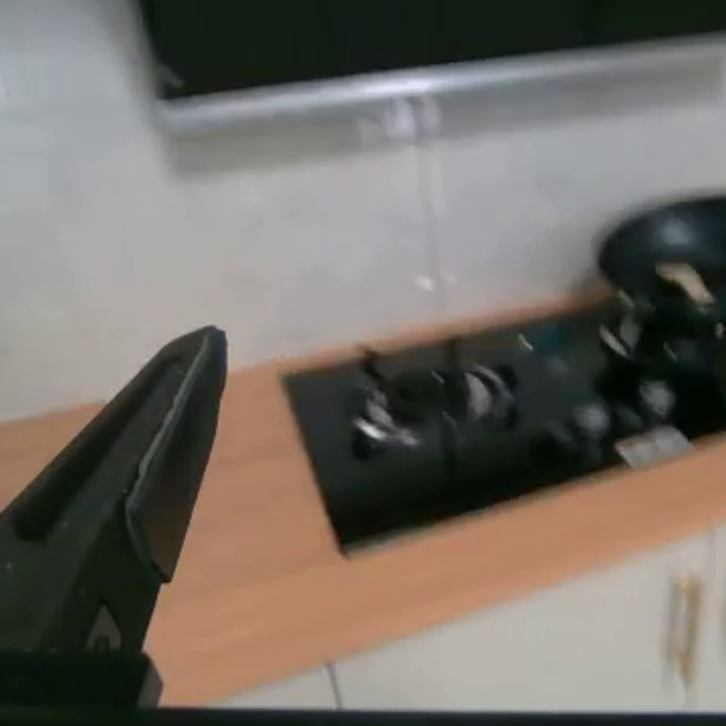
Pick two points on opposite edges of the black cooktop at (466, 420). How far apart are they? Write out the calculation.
Real size ≈ 42.4 cm
Opposite edges: (313, 464), (639, 371)
Apparent size = √((639 − 313)² + (464 − 371)²) = 339 px
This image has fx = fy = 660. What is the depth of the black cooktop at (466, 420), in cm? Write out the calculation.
Distance from the camera = focal length × real size ÷ apparent size = 660 × 42.4 ÷ 339 = 82.5 cm
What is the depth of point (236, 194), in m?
0.868
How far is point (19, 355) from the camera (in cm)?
87.2
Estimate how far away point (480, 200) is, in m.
0.981
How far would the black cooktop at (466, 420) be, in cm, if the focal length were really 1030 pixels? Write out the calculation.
Distance from the camera = focal length × real size ÷ apparent size = 1030 × 42.4 ÷ 339 = 128.8 cm
